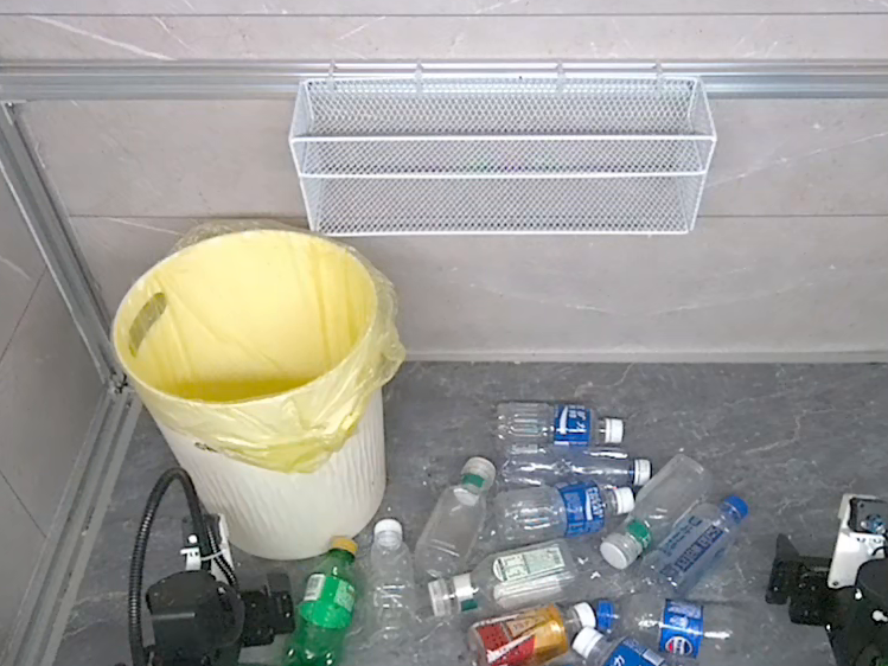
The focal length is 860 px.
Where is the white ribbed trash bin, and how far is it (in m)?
(254, 506), 0.925 m
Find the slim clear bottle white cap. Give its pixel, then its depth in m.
(396, 618), 0.973 m
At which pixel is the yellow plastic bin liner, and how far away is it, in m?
(272, 345), 1.033 m
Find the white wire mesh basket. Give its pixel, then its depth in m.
(569, 177), 0.952 m
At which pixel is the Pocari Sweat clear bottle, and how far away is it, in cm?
(538, 511), 105.4 cm
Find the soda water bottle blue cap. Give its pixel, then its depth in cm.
(702, 535), 98.2 cm
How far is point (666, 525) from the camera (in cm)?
100.7
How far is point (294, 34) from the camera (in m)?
0.909
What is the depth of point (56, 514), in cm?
113.4
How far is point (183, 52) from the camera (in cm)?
92.3
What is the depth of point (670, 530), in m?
0.998
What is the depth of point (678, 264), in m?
1.149
